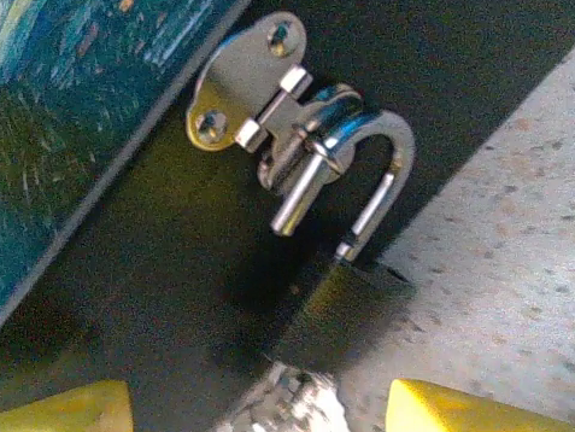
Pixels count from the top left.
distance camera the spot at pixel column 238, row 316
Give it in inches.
4.1 inches

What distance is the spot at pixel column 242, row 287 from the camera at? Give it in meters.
0.100 meters

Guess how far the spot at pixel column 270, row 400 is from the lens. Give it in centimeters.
13.5 centimeters

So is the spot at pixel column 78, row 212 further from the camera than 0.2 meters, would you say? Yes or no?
no

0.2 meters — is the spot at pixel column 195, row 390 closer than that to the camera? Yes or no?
yes

